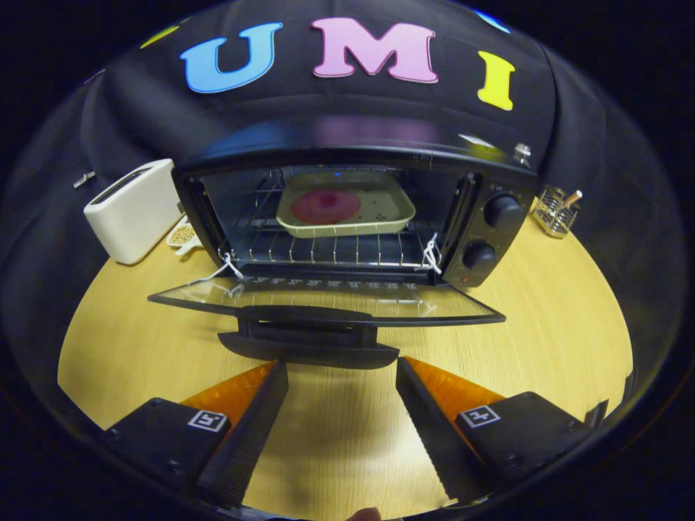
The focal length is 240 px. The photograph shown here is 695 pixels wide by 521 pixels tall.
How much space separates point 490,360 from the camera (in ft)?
0.671

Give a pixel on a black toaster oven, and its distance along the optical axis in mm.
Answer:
[368,155], 151 mm

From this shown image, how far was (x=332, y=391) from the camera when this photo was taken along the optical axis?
19.2 cm

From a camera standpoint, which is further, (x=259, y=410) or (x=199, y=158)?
(x=199, y=158)

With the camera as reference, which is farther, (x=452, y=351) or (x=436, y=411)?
(x=452, y=351)

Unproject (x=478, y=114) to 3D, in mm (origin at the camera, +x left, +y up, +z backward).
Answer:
(-423, 541, -529)

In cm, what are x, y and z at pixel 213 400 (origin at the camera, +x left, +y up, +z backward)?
(6.3, -7.6, -8.0)

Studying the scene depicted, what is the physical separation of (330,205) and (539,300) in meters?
0.329

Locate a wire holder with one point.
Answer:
[555,212]

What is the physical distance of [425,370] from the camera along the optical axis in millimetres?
122

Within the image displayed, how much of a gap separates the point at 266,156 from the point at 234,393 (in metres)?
0.178

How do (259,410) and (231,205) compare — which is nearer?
(259,410)

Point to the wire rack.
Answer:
[332,250]

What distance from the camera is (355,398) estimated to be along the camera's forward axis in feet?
0.614

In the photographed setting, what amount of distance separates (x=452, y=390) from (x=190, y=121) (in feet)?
2.933

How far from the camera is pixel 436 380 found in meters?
0.107

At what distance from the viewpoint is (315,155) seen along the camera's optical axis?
152mm

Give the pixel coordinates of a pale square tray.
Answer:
[346,205]

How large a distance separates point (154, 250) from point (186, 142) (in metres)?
0.490

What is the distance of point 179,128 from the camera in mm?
500

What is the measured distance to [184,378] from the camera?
0.186 metres

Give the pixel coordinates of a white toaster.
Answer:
[132, 210]
